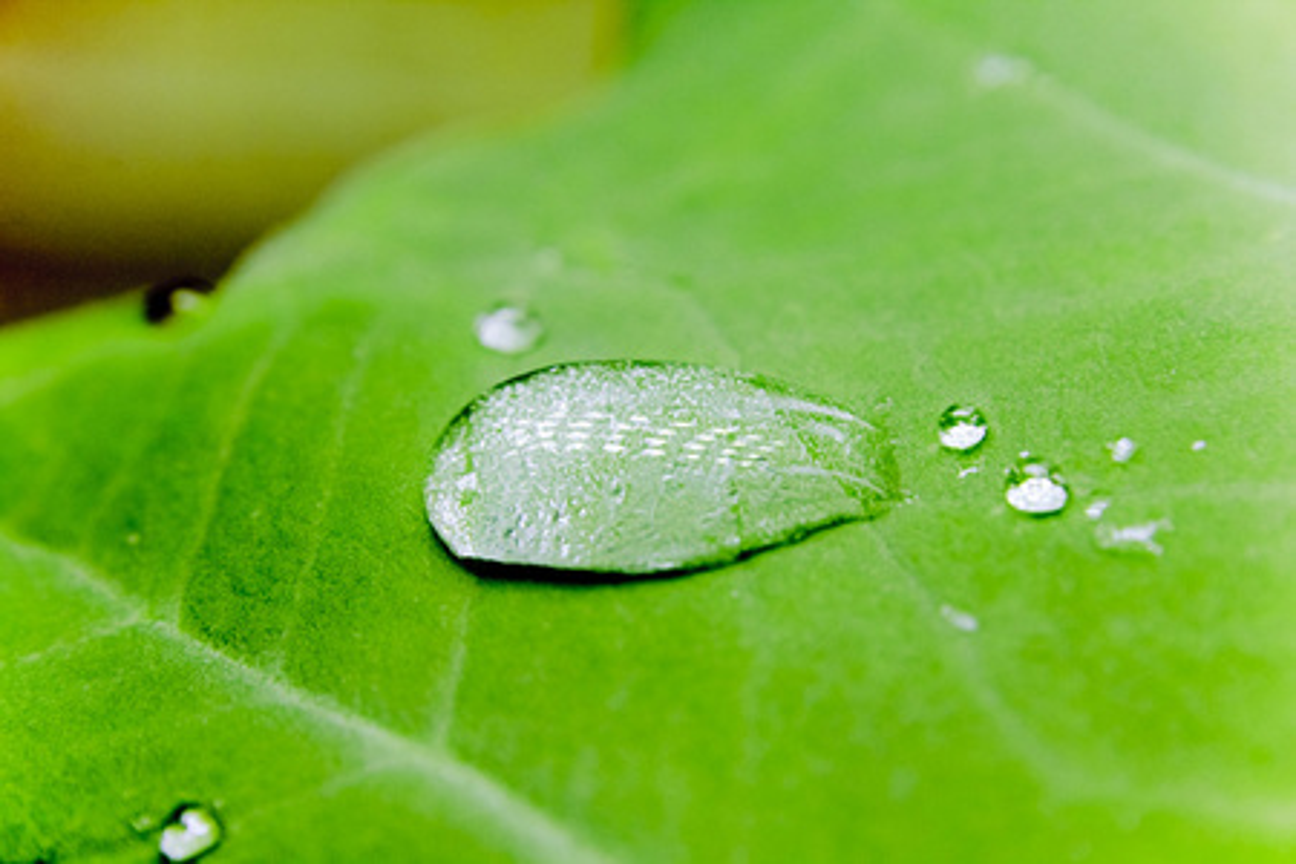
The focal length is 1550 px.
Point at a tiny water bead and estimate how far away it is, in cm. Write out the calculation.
Pixel: (646, 470)
Endpoints: (427, 482), (894, 459)
Size in the image = sqrt((894 - 427)^2 + (482 - 459)^2) = 468 px
Physical size ≈ 1.7 cm
Depth = focal length * physical size / size in the image = 1550 * 1.7 / 468 = 5.6 cm
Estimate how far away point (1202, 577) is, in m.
0.049
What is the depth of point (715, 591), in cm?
5.2
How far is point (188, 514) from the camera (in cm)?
6.1
